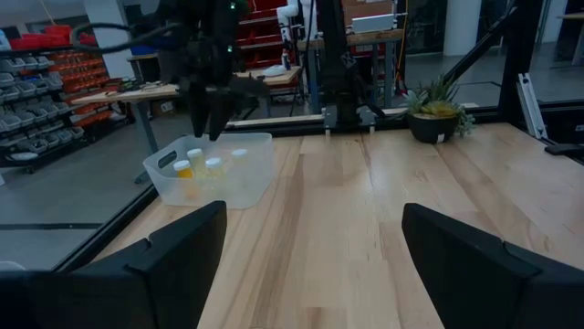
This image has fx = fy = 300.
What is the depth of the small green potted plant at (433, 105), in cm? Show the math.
Physical span ≈ 11.9 cm
Edges: (425, 87), (448, 138)
Span in pixels = √((448 - 425)² + (138 - 87)²) = 56 px
Depth = focal length × physical span / span in pixels = 300 × 11.9 / 56 = 63.8 cm
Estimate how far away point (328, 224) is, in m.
0.409
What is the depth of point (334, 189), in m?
0.494
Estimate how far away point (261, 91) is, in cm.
41.5
